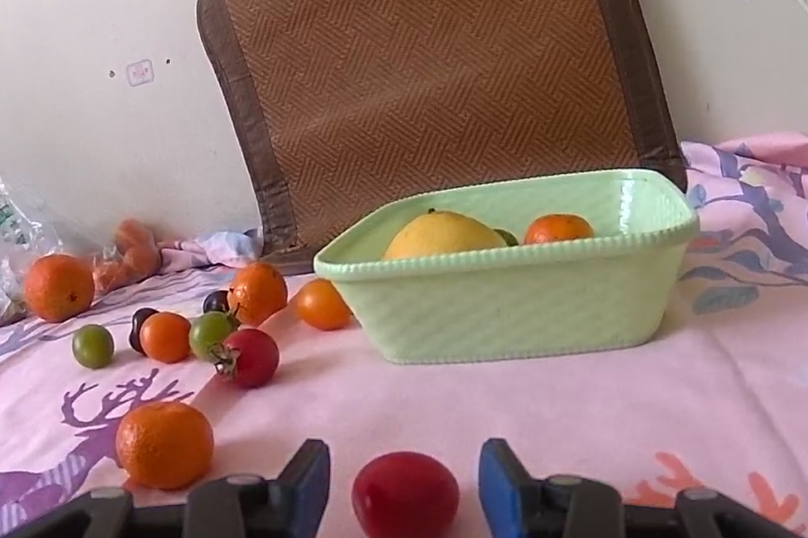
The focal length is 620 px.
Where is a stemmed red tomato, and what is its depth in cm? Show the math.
Location: (250, 356)
Endpoints: (218, 373), (276, 344)
Span in the image = √((276 - 218)² + (373 - 344)²) = 65 px
Actual span ≈ 3.1 cm
Depth = focal length × actual span / span in the image = 620 × 3.1 / 65 = 29.6 cm
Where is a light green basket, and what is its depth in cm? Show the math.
Location: (510, 307)
Endpoints: (337, 290), (686, 250)
Span in the image = √((686 - 337)² + (290 - 250)²) = 351 px
Actual span ≈ 14.8 cm
Depth = focal length × actual span / span in the image = 620 × 14.8 / 351 = 26.1 cm
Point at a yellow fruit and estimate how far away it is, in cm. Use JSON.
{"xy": [441, 235], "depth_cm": 27.0}
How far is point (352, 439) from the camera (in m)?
0.234
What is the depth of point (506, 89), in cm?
49.3
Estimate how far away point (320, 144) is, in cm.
55.9
